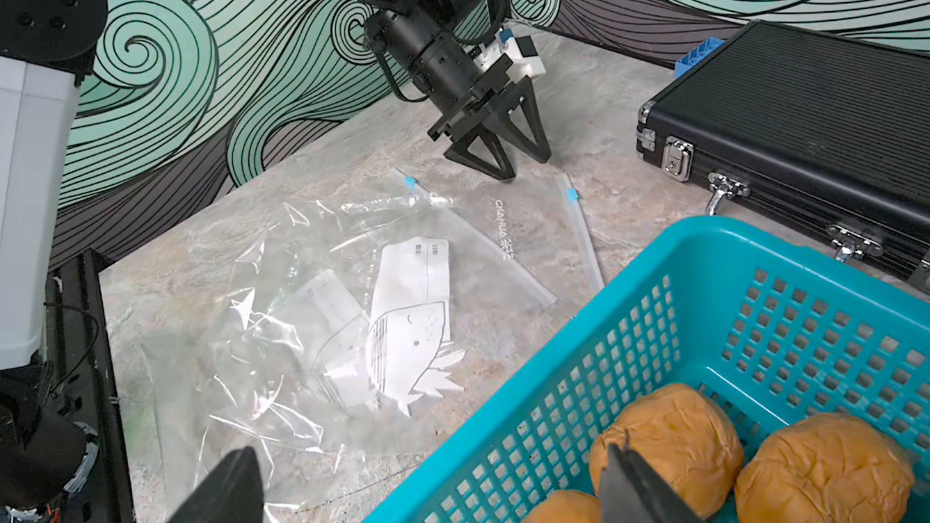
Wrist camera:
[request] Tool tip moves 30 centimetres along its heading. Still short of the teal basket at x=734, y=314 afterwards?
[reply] no
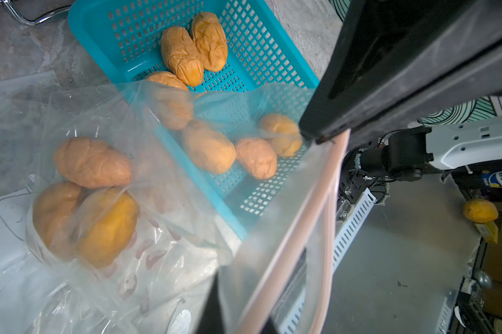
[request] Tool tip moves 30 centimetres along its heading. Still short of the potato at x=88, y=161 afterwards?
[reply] no
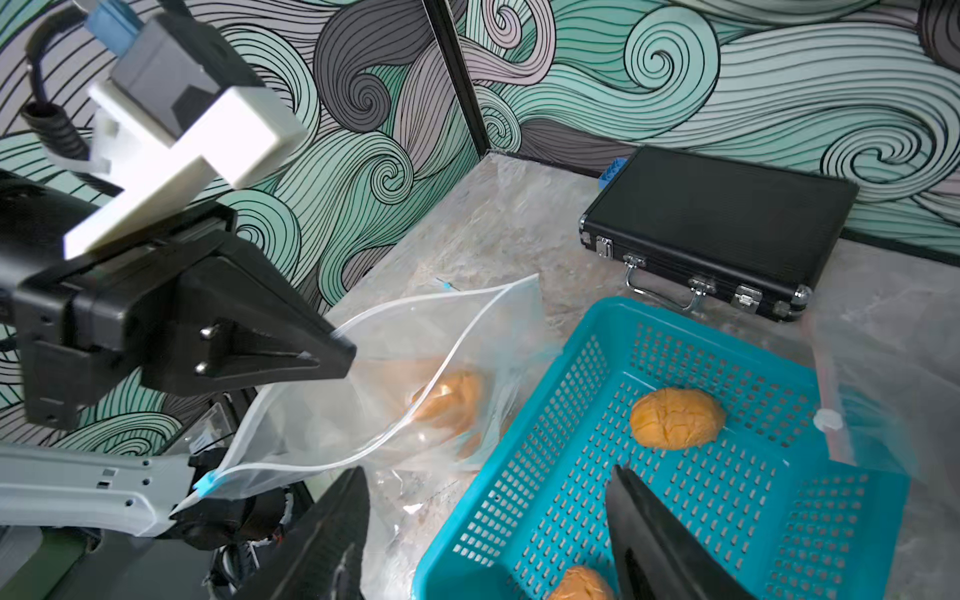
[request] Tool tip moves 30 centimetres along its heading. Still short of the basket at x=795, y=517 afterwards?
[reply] no
